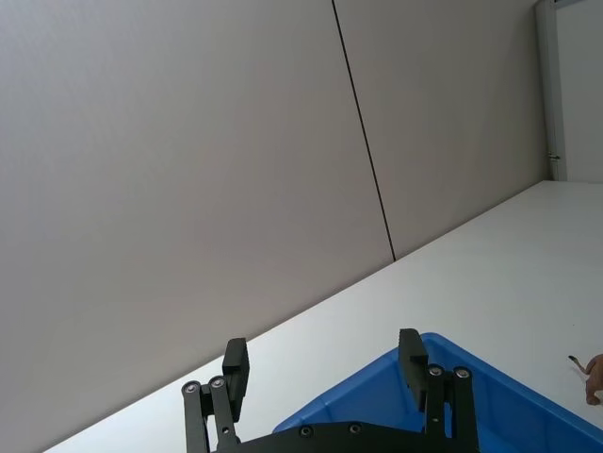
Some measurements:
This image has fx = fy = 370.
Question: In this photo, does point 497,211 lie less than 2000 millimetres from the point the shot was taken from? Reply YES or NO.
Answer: YES.

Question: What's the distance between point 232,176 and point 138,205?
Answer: Looks like 124 millimetres.

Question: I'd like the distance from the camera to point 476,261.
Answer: Close to 577 millimetres.

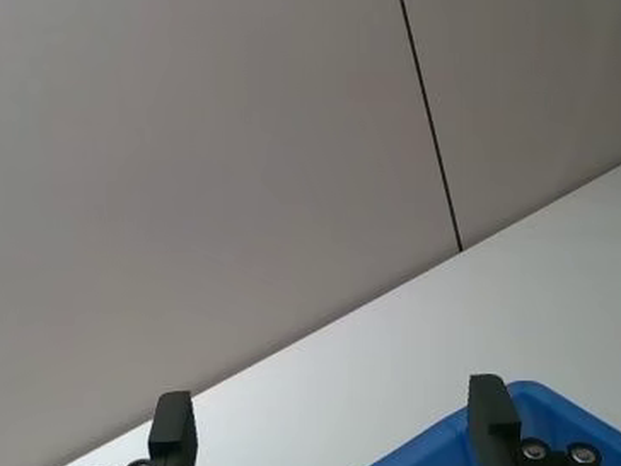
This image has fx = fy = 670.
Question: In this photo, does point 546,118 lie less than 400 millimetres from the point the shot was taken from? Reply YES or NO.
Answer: NO.

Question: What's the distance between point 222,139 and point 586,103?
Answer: Looks like 407 millimetres.

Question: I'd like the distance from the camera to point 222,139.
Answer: Close to 527 millimetres.

